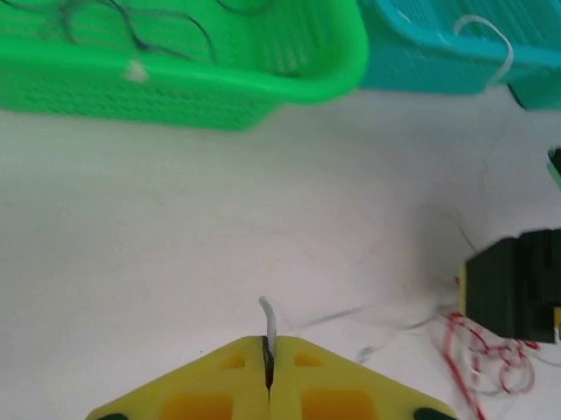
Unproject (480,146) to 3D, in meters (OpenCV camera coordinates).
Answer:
(0.204, -0.065, 0.474)

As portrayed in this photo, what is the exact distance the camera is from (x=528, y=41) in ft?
1.510

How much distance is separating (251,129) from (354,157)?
0.093m

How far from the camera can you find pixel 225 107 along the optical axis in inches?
10.93

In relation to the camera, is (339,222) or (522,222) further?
(522,222)

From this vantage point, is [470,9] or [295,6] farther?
[470,9]

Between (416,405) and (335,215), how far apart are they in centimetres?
28.5

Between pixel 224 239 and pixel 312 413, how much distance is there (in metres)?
0.231

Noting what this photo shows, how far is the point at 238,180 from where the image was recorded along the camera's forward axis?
0.323 m

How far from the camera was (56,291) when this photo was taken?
0.242 metres

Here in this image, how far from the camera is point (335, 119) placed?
39.3cm

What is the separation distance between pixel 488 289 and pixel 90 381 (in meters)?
0.231

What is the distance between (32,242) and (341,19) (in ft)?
0.761

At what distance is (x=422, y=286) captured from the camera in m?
0.360

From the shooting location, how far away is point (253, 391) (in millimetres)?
71

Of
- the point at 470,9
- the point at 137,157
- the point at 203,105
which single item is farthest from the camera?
the point at 470,9

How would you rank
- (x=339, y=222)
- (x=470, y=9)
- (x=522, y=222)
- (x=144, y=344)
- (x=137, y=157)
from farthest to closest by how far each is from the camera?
1. (x=470, y=9)
2. (x=522, y=222)
3. (x=339, y=222)
4. (x=137, y=157)
5. (x=144, y=344)

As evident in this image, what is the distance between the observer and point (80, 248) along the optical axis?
25.7 centimetres

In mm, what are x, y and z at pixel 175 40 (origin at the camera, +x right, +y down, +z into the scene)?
(-80, -129, 342)

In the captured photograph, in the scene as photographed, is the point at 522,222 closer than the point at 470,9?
Yes

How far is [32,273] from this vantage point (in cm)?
24.1

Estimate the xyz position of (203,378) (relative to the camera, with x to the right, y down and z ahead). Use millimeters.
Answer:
(-13, 27, 75)

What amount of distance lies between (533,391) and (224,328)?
10.13 inches
